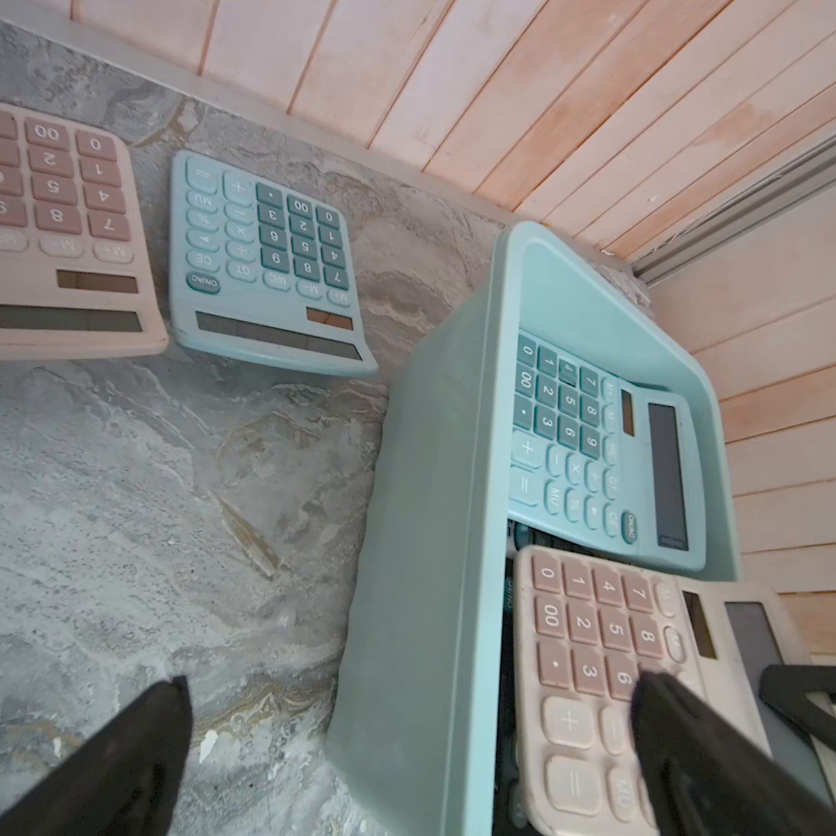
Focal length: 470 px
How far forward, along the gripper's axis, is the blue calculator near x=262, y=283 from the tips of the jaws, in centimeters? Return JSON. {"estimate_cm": 22.6}
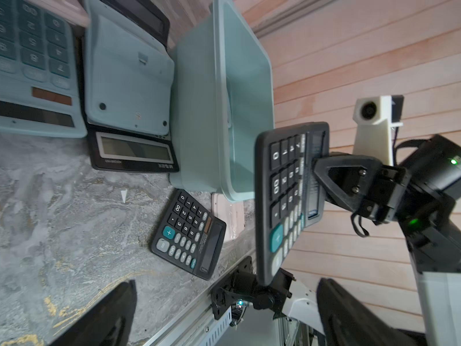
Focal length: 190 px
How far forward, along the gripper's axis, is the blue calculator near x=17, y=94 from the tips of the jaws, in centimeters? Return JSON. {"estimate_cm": 13.3}
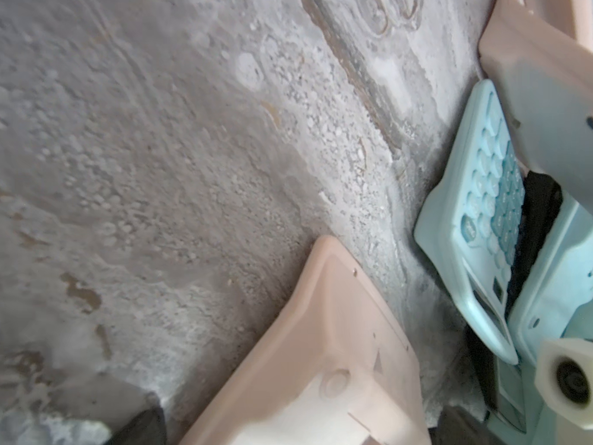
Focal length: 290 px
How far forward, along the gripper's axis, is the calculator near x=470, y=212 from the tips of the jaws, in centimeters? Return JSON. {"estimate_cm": 9.1}
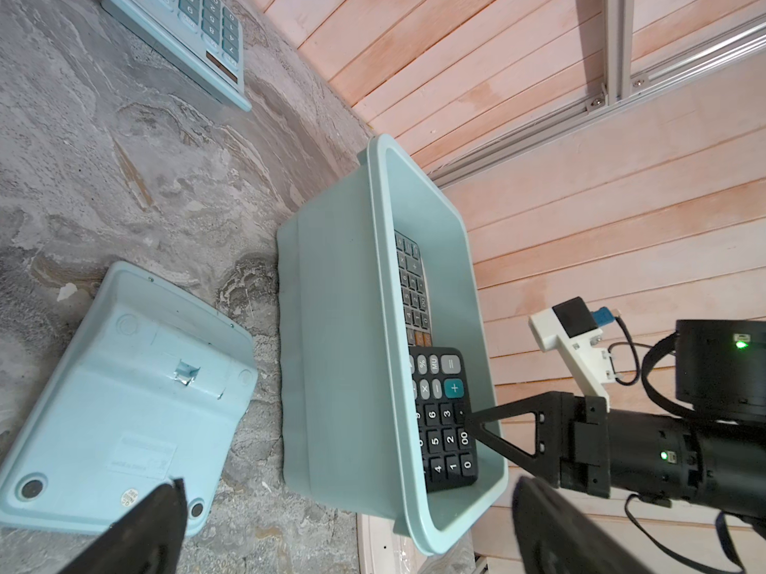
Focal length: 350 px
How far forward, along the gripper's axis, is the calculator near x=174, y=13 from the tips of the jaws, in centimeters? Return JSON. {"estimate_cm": 29.3}
